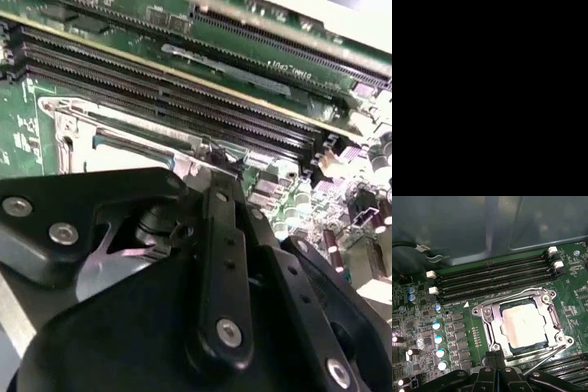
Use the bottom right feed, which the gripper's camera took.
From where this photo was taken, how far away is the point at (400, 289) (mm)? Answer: 190 mm
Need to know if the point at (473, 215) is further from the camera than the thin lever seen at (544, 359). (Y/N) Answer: N
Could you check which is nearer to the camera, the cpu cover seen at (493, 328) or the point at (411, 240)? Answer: the point at (411, 240)
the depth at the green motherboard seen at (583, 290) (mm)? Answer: 201 mm
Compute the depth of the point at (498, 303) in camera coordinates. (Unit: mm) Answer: 186 mm
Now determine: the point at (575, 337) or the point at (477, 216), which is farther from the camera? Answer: the point at (575, 337)
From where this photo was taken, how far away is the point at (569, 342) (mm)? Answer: 180 mm
